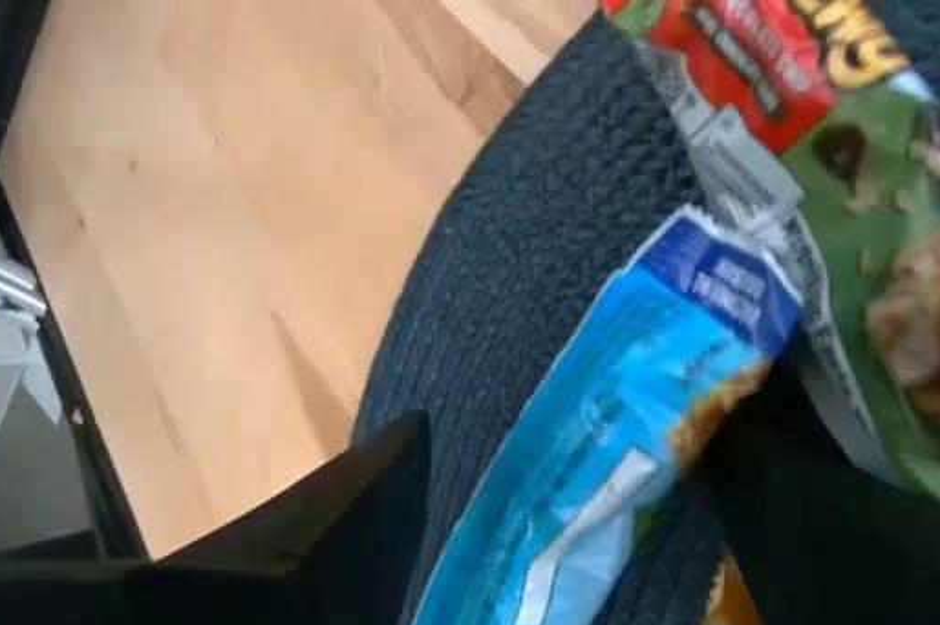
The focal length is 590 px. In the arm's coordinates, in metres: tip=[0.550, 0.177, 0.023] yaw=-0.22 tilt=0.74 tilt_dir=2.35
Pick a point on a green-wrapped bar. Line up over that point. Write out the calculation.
Green-wrapped bar: pixel (917, 313)
Spot straight below the gripper: (567, 432)
Gap right in the image: about 0.054 m
Gap up in the image: about 0.020 m
Image right, in the arm's axes = (cos(yaw), sin(yaw)) = (cos(-0.22), sin(-0.22)) = (0.976, -0.218)
Image up, in the arm's axes = (-sin(yaw), cos(yaw)) = (0.218, 0.976)
Move = gap right * image right + gap up * image up = 0.054 * (0.976, -0.218) + 0.020 * (0.218, 0.976) = (0.057, 0.008) m
Target = tip + move = (0.550, 0.177) + (0.057, 0.008) = (0.607, 0.185) m
Distance to move = sqrt(0.057^2 + 0.008^2) = 0.058 m
Lined up before moving (within 0.02 m)? 0.058 >= 0.02, so no
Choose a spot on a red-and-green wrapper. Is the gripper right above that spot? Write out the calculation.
Red-and-green wrapper: pixel (745, 44)
Spot straight below the gripper: (567, 432)
Gap right in the image: about 0.034 m
Gap up in the image: about 0.059 m
Image right, in the arm's axes = (cos(yaw), sin(yaw)) = (cos(-0.22), sin(-0.22)) = (0.976, -0.218)
Image up, in the arm's axes = (-sin(yaw), cos(yaw)) = (0.218, 0.976)
Move = gap right * image right + gap up * image up = 0.034 * (0.976, -0.218) + 0.059 * (0.218, 0.976) = (0.046, 0.050) m
Target = tip + move = (0.550, 0.177) + (0.046, 0.050) = (0.596, 0.227) m
Distance to move = sqrt(0.046^2 + 0.050^2) = 0.068 m
Lined up (within 0.02 m)? 0.068 >= 0.02, so no
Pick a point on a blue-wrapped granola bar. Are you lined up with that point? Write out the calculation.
Blue-wrapped granola bar: pixel (624, 455)
Spot straight below the gripper: (567, 432)
Gap right in the image: about 0.016 m
Gap up in the image: about -0.002 m
Image right, in the arm's axes = (cos(yaw), sin(yaw)) = (cos(-0.22), sin(-0.22)) = (0.976, -0.218)
Image up, in the arm's axes = (-sin(yaw), cos(yaw)) = (0.218, 0.976)
Move = gap right * image right + gap up * image up = 0.016 * (0.976, -0.218) + (-0.002) * (0.218, 0.976) = (0.015, -0.005) m
Target = tip + move = (0.550, 0.177) + (0.015, -0.005) = (0.565, 0.172) m
Distance to move = sqrt(0.015^2 + (-0.005)^2) = 0.016 m
Lined up (within 0.02 m)? 0.016 < 0.02, so yes
